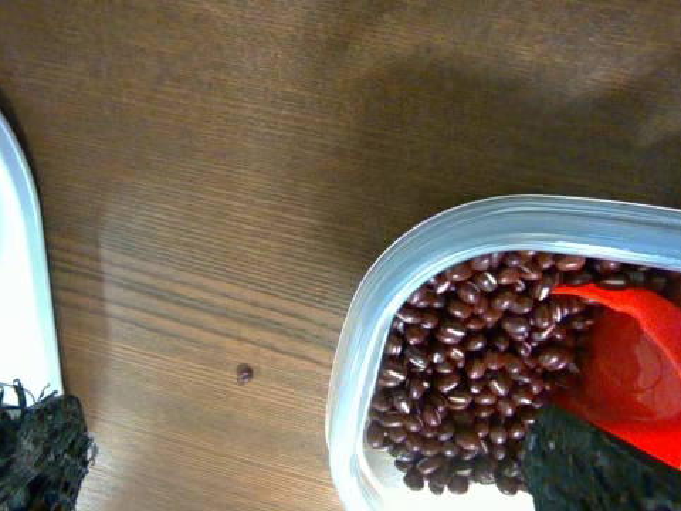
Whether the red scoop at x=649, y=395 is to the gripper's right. Yes.
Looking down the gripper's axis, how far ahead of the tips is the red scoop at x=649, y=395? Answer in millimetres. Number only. 29
